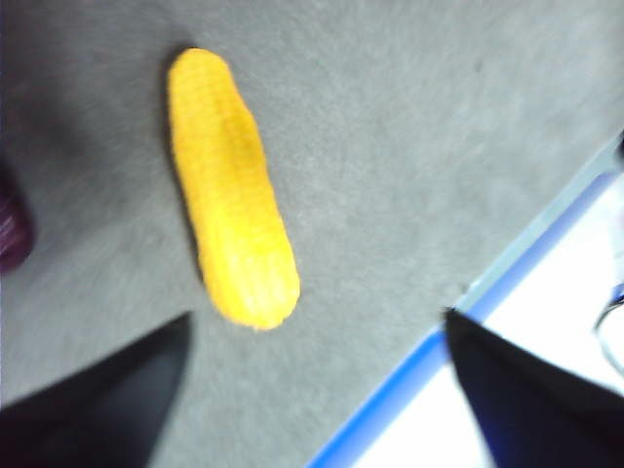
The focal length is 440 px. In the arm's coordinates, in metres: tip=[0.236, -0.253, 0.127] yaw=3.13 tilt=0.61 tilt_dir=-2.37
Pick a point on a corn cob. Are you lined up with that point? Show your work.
Corn cob: at (230, 191)
Going straight down, the gripper lands at: (242, 302)
Error right in the picture ≈ -0.007 m
Error up in the picture ≈ 0.051 m
Picture right, in the arm's axes = (cos(yaw), sin(yaw)) = (cos(3.13), sin(3.13)) = (-1.000, 0.012)
Picture up, in the arm's axes = (-sin(yaw), cos(yaw)) = (-0.012, -1.000)
Move = error right × picture right + error up × picture up = -0.007 × (-1.000, 0.012) + 0.051 × (-0.012, -1.000) = (0.006, -0.051) m
Target = tip + move = (0.236, -0.253) + (0.006, -0.051) = (0.242, -0.304) m
Distance to move = √(0.006² + (-0.051)²) = 0.051 m
Lined up (within 0.02 m)? 0.051 ≥ 0.02, so no
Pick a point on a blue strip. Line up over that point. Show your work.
Blue strip: at (496, 293)
Going straight down, the gripper lands at: (242, 302)
Error right in the picture ≈ 0.210 m
Error up in the picture ≈ -0.008 m (as if seen from straight overhead; perspective puts the point's pixel above the landing spot)
Picture right, in the arm's axes = (cos(yaw), sin(yaw)) = (cos(3.13), sin(3.13)) = (-1.000, 0.012)
Picture up, in the arm's axes = (-sin(yaw), cos(yaw)) = (-0.012, -1.000)
Move = error right × picture right + error up × picture up = 0.210 × (-1.000, 0.012) + (-0.008) × (-0.012, -1.000) = (-0.210, 0.011) m
Target = tip + move = (0.236, -0.253) + (-0.210, 0.011) = (0.026, -0.242) m
Distance to move = √((-0.210)² + 0.011²) = 0.210 m
Lined up already (within 0.02 m)? 0.210 ≥ 0.02, so no
